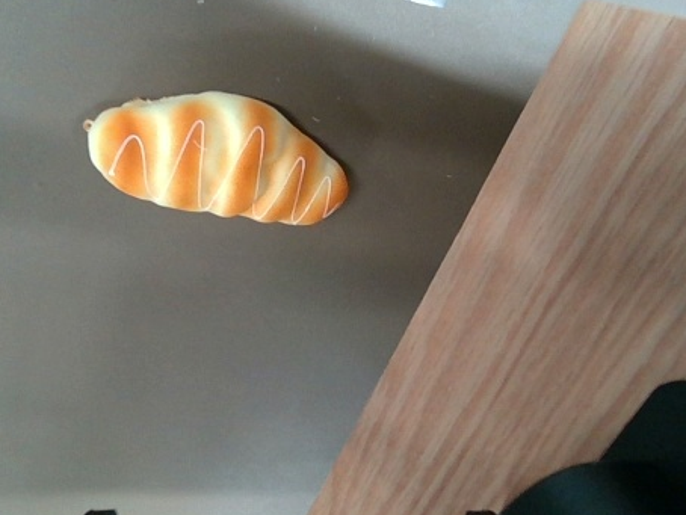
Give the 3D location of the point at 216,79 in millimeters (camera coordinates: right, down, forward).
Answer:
(-65, -91, 306)

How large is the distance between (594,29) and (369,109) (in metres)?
0.190

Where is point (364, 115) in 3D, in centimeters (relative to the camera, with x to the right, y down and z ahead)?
(1.2, -8.0, 34.2)

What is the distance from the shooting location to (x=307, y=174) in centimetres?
31.2

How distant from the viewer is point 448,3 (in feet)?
1.074

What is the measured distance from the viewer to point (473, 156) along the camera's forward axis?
37.8 cm

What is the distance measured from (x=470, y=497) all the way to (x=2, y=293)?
0.282 meters

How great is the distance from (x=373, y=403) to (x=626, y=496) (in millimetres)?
103

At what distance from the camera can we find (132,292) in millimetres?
346

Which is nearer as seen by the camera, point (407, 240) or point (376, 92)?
point (376, 92)

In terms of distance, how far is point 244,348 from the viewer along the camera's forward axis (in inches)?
15.40

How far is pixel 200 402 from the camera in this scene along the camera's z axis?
40.1 cm

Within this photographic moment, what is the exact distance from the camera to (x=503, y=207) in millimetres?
171

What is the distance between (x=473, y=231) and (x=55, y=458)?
34.4 centimetres

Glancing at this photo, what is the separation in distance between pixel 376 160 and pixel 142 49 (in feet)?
0.468

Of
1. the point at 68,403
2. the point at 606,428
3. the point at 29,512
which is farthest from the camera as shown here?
the point at 29,512

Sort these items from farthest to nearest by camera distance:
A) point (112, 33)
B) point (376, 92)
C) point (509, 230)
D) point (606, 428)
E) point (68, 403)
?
point (68, 403) → point (376, 92) → point (112, 33) → point (509, 230) → point (606, 428)

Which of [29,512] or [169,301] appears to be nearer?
[169,301]

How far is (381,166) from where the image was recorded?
14.17 inches

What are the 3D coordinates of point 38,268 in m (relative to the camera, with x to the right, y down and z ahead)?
(-0.169, 0.006, 0.321)

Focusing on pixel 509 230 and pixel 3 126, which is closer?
pixel 509 230

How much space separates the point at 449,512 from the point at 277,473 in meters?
0.326

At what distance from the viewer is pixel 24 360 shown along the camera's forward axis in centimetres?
34.3
